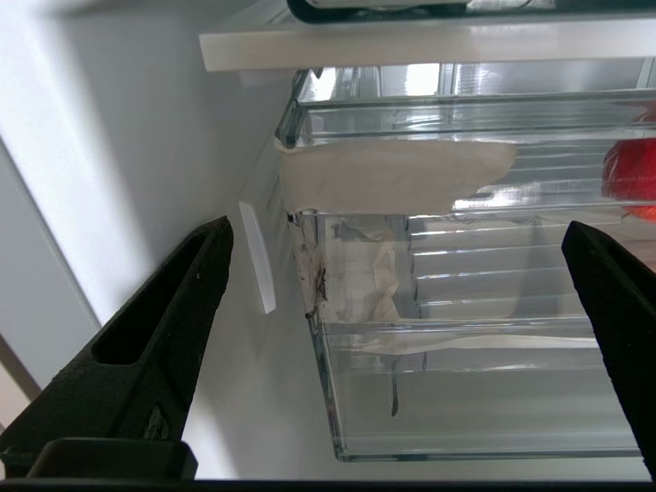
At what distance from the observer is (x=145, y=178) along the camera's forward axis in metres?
0.104

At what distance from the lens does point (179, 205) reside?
11.2 cm

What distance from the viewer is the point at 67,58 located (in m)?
0.091

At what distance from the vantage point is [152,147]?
0.105 m
